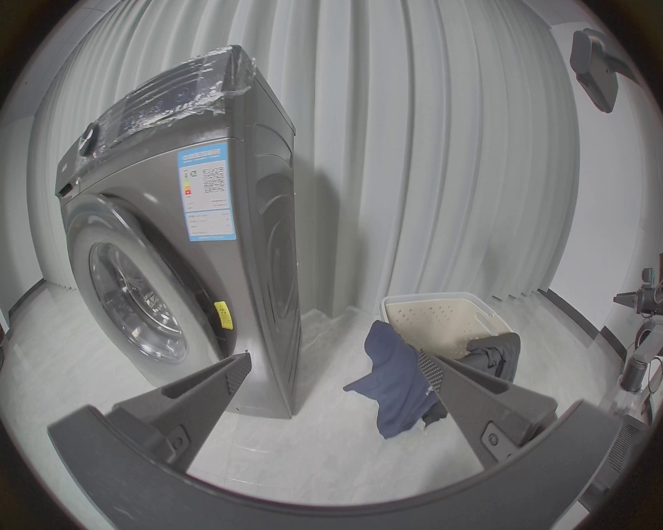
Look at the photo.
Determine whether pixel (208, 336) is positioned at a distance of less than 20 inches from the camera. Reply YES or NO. YES
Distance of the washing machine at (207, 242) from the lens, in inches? roughly 7.7 inches
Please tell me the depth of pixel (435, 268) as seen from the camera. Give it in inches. roughly 35.1 inches
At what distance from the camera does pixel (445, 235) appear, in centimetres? roughly 80.9 centimetres
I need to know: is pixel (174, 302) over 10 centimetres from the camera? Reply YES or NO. YES
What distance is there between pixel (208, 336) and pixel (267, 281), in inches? roughly 5.0 inches
